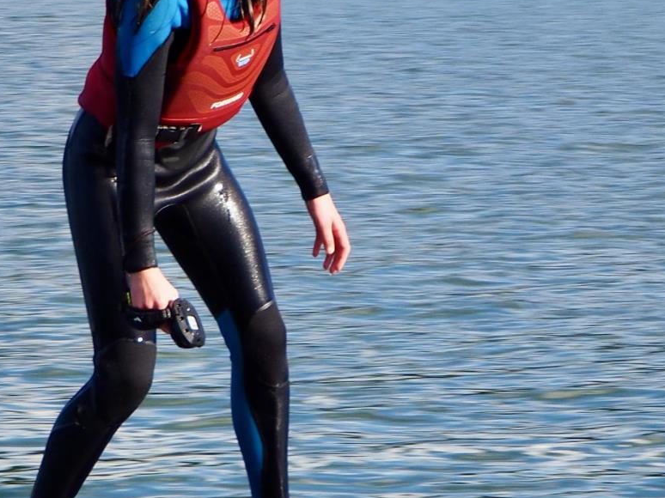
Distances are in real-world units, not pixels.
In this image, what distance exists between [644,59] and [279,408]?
20.2 m

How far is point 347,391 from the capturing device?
9.19m

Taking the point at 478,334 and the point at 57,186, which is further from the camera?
the point at 57,186

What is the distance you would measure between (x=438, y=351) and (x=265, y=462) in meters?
4.58

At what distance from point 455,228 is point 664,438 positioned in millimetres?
5241

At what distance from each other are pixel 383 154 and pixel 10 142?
3.05m

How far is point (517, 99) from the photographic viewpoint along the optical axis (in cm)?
2119

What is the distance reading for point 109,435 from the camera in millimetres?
5162

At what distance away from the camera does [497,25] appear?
29.8 m

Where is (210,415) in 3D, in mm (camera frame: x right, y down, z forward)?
(-474, 644, 8878)

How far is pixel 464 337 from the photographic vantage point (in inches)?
408

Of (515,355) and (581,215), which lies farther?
(581,215)

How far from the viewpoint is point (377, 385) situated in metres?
9.33

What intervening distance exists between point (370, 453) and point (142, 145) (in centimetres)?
335

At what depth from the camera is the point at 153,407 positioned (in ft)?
29.8

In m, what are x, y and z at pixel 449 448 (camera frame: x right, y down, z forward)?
(0.42, 0.72, 8.26)

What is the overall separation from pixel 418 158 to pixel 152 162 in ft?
39.4

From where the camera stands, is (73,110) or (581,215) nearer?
(581,215)

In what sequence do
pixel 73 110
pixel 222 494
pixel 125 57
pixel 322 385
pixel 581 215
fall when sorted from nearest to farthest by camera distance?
pixel 125 57 → pixel 222 494 → pixel 322 385 → pixel 581 215 → pixel 73 110

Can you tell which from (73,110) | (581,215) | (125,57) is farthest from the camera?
(73,110)

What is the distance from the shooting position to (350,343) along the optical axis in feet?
33.5

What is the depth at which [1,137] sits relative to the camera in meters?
18.4

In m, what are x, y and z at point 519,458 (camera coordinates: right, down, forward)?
(0.66, 0.75, 8.17)
